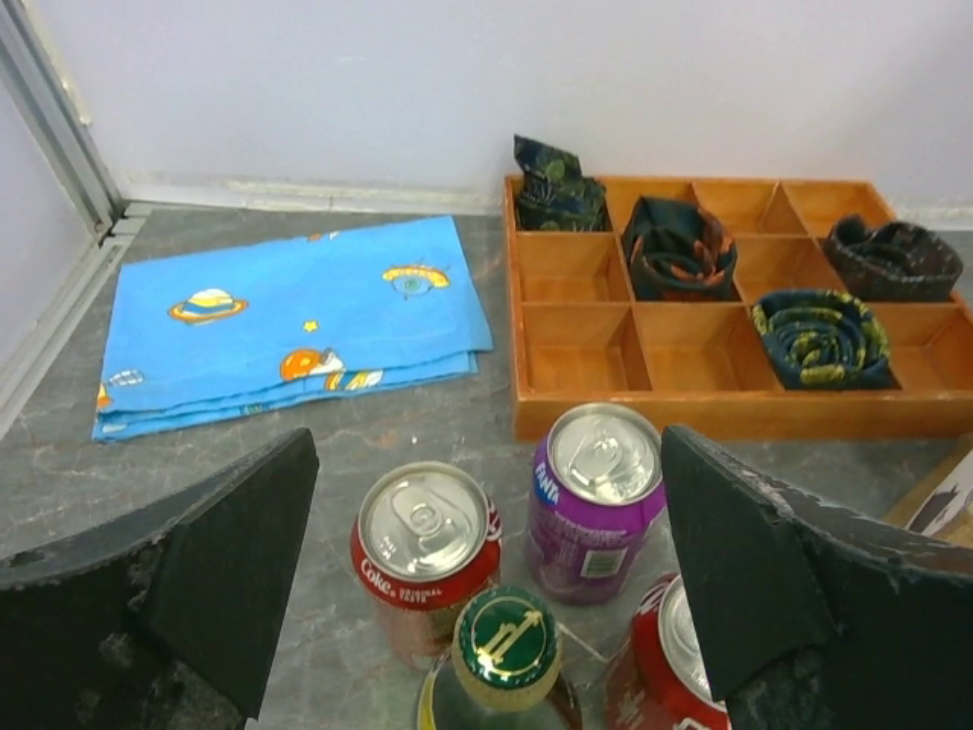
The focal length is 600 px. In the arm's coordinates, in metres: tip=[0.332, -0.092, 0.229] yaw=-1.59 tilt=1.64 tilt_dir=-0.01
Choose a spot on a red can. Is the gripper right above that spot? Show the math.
Red can: pixel (427, 523)
Where the gripper would land: (472, 689)
Gap right in the image ~ -0.021 m
Gap up in the image ~ 0.032 m
Image right, in the arm's axes = (cos(yaw), sin(yaw)) = (cos(-1.59), sin(-1.59)) = (-0.019, -1.000)
Image up, in the arm's axes = (-sin(yaw), cos(yaw)) = (1.000, -0.019)
Move = gap right * image right + gap up * image up = -0.021 * (-0.019, -1.000) + 0.032 * (1.000, -0.019) = (0.032, 0.020) m
Target = tip + move = (0.332, -0.092) + (0.032, 0.020) = (0.364, -0.072) m
Distance to move = sqrt(0.032**2 + 0.020**2) = 0.038 m
Lined up (within 0.02 m)? 0.038 >= 0.02, so no
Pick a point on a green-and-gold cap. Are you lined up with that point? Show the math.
Green-and-gold cap: pixel (508, 637)
Where the gripper would land: (472, 689)
Gap right in the image ~ 0.007 m
Gap up in the image ~ -0.038 m (measured parallel to the ground, though from here the point appears above the landing spot)
Image right, in the arm's axes = (cos(yaw), sin(yaw)) = (cos(-1.59), sin(-1.59)) = (-0.019, -1.000)
Image up, in the arm's axes = (-sin(yaw), cos(yaw)) = (1.000, -0.019)
Move = gap right * image right + gap up * image up = 0.007 * (-0.019, -1.000) + (-0.038) * (1.000, -0.019) = (-0.038, -0.006) m
Target = tip + move = (0.332, -0.092) + (-0.038, -0.006) = (0.294, -0.098) m
Distance to move = sqrt((-0.038)**2 + (-0.006)**2) = 0.038 m
Lined up (within 0.02 m)? 0.038 >= 0.02, so no
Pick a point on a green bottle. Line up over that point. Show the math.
Green bottle: pixel (497, 677)
Where the gripper would land: (472, 689)
Gap right in the image ~ 0.004 m
Gap up in the image ~ -0.046 m (measured parallel to the ground, though from here the point appears above the landing spot)
Image right, in the arm's axes = (cos(yaw), sin(yaw)) = (cos(-1.59), sin(-1.59)) = (-0.019, -1.000)
Image up, in the arm's axes = (-sin(yaw), cos(yaw)) = (1.000, -0.019)
Move = gap right * image right + gap up * image up = 0.004 * (-0.019, -1.000) + (-0.046) * (1.000, -0.019) = (-0.046, -0.003) m
Target = tip + move = (0.332, -0.092) + (-0.046, -0.003) = (0.286, -0.095) m
Distance to move = sqrt((-0.046)**2 + (-0.003)**2) = 0.046 m
Lined up already (within 0.02 m)? 0.046 >= 0.02, so no
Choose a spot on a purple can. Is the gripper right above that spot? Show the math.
Purple can: pixel (596, 501)
Where the gripper would land: (472, 689)
Gap right in the image ~ 0.050 m
Gap up in the image ~ 0.044 m
Image right, in the arm's axes = (cos(yaw), sin(yaw)) = (cos(-1.59), sin(-1.59)) = (-0.019, -1.000)
Image up, in the arm's axes = (-sin(yaw), cos(yaw)) = (1.000, -0.019)
Move = gap right * image right + gap up * image up = 0.050 * (-0.019, -1.000) + 0.044 * (1.000, -0.019) = (0.043, -0.051) m
Target = tip + move = (0.332, -0.092) + (0.043, -0.051) = (0.375, -0.143) m
Distance to move = sqrt(0.043**2 + (-0.051)**2) = 0.067 m
Lined up (within 0.02 m)? 0.067 >= 0.02, so no
